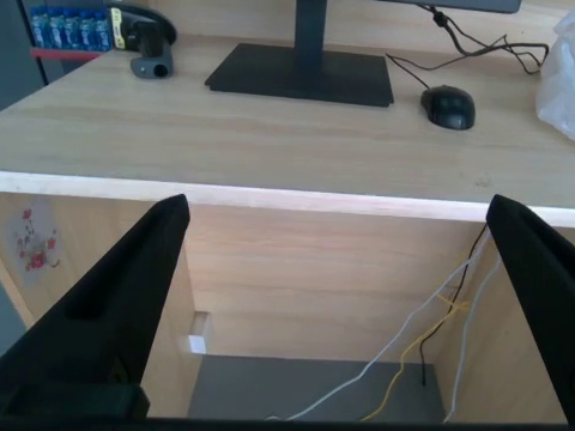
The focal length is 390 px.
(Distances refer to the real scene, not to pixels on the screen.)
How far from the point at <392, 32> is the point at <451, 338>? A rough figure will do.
0.81 meters
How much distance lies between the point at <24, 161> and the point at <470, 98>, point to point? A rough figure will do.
0.44 meters
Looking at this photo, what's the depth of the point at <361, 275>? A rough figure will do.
0.98 meters
